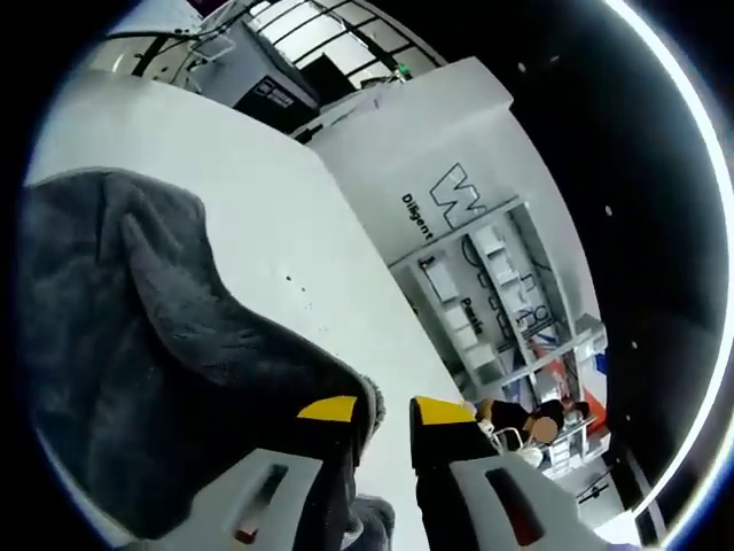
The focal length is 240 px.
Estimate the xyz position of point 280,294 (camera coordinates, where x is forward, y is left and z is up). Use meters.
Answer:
(0.327, 0.144, -0.011)

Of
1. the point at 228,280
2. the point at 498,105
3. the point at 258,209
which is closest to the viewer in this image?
the point at 228,280

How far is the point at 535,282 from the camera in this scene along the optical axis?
2422 millimetres

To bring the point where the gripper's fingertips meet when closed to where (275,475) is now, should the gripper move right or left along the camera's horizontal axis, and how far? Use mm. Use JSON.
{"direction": "left", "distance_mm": 41}

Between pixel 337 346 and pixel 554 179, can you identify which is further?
pixel 554 179

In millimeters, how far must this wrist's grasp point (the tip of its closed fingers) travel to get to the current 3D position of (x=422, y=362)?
656

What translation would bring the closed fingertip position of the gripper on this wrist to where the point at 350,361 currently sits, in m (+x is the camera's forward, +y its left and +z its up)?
(0.275, 0.064, -0.073)

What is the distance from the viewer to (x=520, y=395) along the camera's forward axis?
2.60 m

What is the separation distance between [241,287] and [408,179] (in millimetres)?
2488

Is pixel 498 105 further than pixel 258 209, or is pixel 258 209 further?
pixel 498 105

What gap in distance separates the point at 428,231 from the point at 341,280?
7.121 feet

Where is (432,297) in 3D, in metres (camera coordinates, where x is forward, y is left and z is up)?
(2.244, -0.485, -0.107)

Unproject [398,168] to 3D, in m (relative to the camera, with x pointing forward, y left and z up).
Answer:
(2.395, -0.187, 1.273)

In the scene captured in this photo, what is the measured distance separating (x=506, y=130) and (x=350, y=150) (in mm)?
1793

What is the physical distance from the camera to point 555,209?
2.17 m

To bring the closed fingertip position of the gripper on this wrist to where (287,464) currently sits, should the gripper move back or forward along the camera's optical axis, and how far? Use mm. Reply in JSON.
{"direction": "back", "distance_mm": 76}

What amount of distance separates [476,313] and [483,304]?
0.13 metres

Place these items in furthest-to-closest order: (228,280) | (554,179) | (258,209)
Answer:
1. (554,179)
2. (258,209)
3. (228,280)

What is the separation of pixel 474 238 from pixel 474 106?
1535 mm

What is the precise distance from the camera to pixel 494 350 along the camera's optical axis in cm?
251.8

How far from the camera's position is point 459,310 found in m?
2.30

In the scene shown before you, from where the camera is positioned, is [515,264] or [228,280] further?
[515,264]

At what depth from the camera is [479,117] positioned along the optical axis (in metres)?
1.99

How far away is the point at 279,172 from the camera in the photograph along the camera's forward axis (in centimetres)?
49.9

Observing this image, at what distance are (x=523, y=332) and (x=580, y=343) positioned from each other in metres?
0.78

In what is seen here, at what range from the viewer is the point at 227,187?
1.012 ft

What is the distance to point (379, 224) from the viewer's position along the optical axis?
8.580 feet
